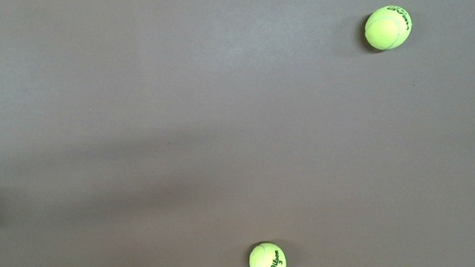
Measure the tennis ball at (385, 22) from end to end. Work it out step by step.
True size ≈ 6.6 cm
Opposite edges: (378, 9), (397, 46)
Apparent size = sqrt((397 - 378)^2 + (46 - 9)^2) = 42 px
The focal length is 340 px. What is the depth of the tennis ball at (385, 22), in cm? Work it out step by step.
Depth = focal length * true size / apparent size = 340 * 6.6 / 42 = 53.4 cm
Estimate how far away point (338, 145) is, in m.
0.616
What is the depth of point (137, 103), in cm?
60.7
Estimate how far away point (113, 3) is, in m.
0.571
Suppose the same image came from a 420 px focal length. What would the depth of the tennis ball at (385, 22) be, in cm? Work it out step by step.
Depth = focal length * true size / apparent size = 420 * 6.6 / 42 = 66.0 cm
